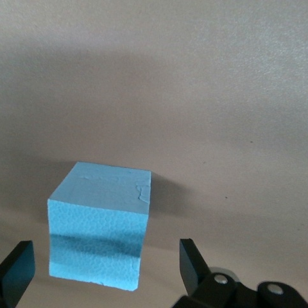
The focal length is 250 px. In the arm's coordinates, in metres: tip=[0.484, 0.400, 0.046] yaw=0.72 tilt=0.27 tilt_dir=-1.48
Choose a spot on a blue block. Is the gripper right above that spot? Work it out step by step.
Blue block: at (99, 234)
Spot straight below the gripper: (107, 245)
Gap right in the image ≈ -0.001 m
Gap up in the image ≈ 0.018 m
Image right, in the arm's axes = (cos(yaw), sin(yaw)) = (cos(0.72), sin(0.72)) = (0.752, 0.659)
Image up, in the arm's axes = (-sin(yaw), cos(yaw)) = (-0.659, 0.752)
Move = gap right * image right + gap up * image up = -0.001 * (0.752, 0.659) + 0.018 * (-0.659, 0.752) = (-0.013, 0.013) m
New position = tip + move = (0.484, 0.400) + (-0.013, 0.013) = (0.471, 0.413) m
Distance to move = sqrt((-0.013)^2 + 0.013^2) = 0.018 m
Lined up (within 0.02 m)? 0.018 < 0.02, so yes
